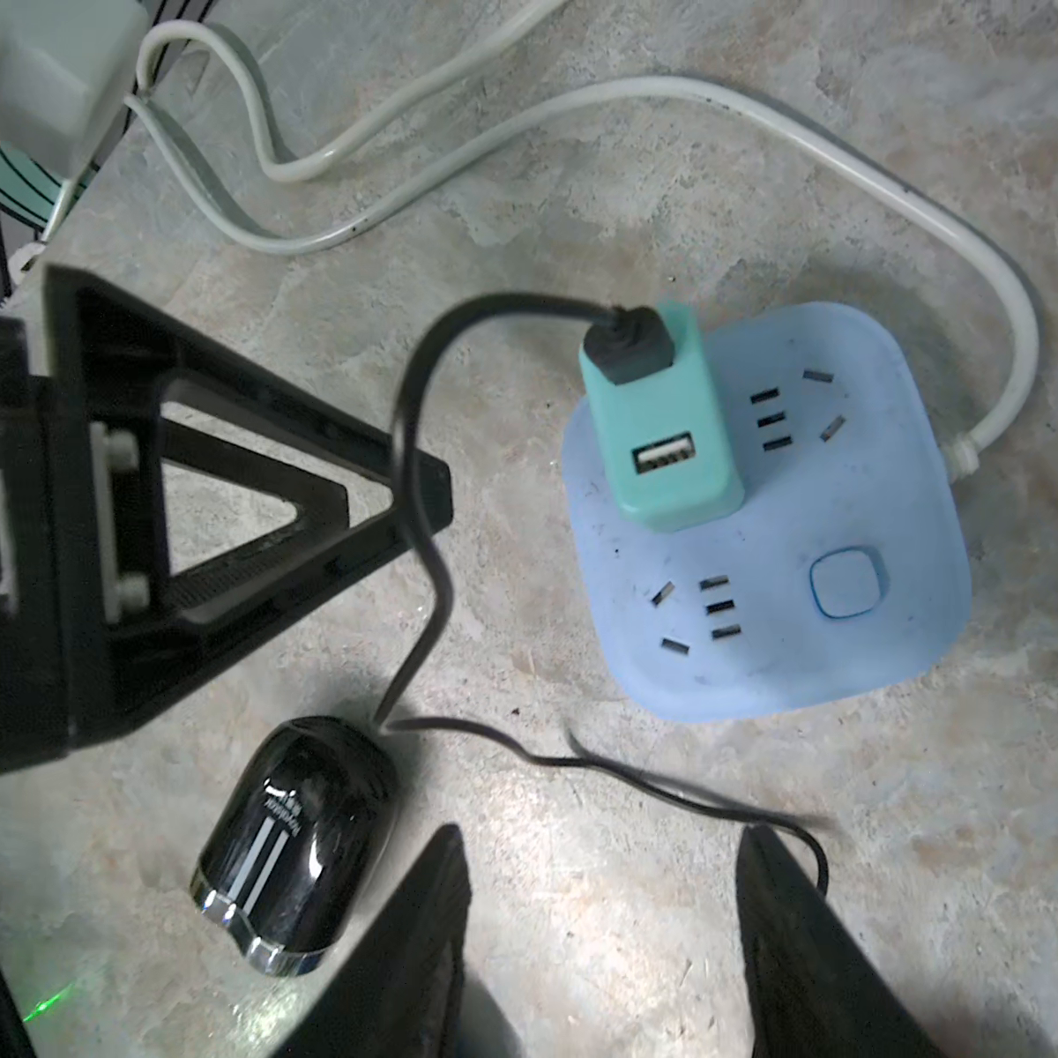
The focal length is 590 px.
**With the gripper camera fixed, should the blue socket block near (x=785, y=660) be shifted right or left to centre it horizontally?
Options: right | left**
left

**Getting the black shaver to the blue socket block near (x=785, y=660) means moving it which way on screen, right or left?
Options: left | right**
right

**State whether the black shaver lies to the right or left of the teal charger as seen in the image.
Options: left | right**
left

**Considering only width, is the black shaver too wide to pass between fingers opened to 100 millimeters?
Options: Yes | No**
No

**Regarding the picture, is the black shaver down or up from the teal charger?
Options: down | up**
down

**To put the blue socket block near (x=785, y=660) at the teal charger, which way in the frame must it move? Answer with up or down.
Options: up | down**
up

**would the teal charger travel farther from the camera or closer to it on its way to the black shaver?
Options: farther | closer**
farther

